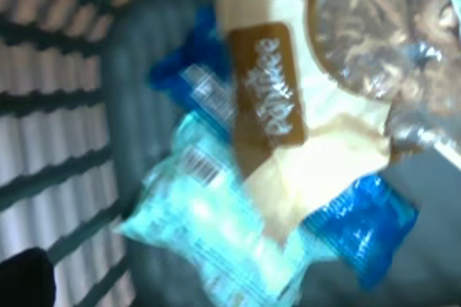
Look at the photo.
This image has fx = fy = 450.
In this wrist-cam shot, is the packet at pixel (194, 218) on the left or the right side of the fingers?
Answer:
left
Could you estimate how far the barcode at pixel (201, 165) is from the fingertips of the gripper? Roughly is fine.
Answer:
19 centimetres
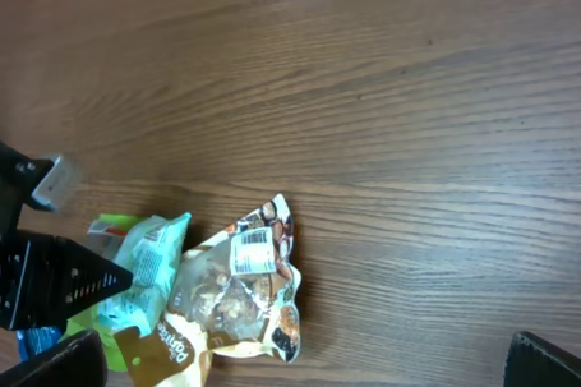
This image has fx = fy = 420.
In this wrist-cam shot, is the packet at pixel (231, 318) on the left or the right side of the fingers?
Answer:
left
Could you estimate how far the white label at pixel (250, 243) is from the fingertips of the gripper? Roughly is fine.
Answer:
30 centimetres
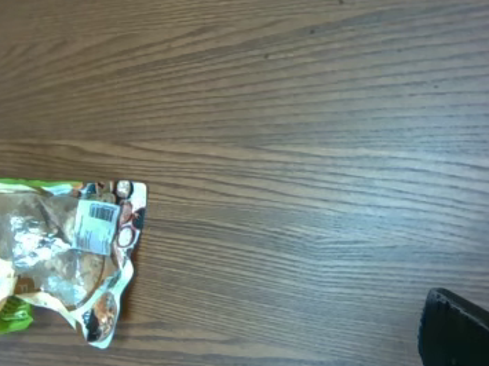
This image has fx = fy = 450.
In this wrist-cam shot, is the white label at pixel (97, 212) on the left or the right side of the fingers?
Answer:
left
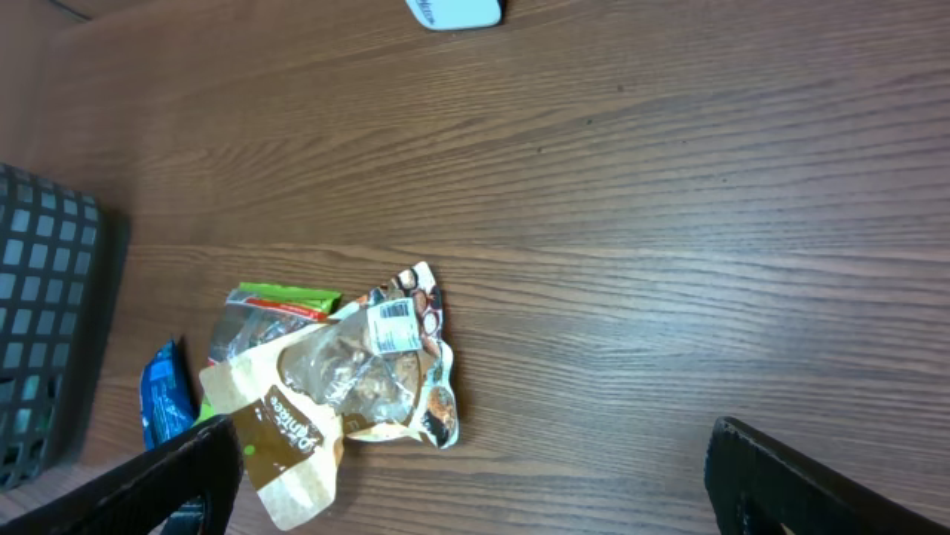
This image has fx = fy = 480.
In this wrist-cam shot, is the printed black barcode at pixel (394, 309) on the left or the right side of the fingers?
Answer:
left
